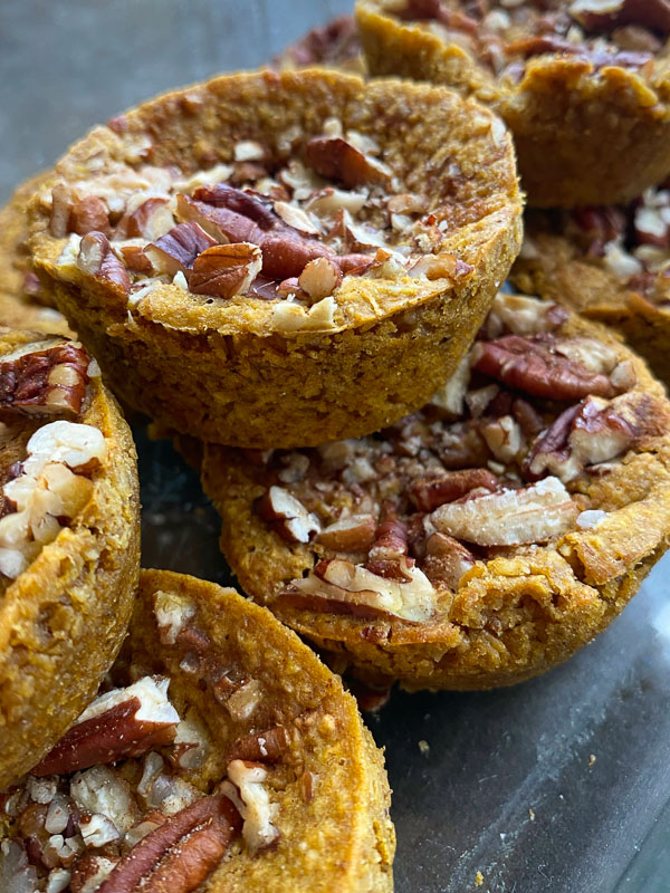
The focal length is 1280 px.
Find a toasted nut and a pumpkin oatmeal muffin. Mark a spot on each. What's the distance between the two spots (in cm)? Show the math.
Toasted nut: at (361, 593), depth ≈ 18.3 cm
Pumpkin oatmeal muffin: at (283, 250), depth ≈ 18.2 cm
Gap across the image ≈ 5.0 cm
Depth gap = 18.3 − 18.2 = 0.1 cm
Distance = √(gap across the image² + depth gap²) = √(5.0² + 0.1²) = 5.0 cm
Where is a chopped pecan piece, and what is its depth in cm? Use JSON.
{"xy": [510, 516], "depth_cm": 18.8}
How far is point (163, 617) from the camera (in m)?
0.184
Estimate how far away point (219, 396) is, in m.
0.188
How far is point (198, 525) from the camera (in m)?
0.223
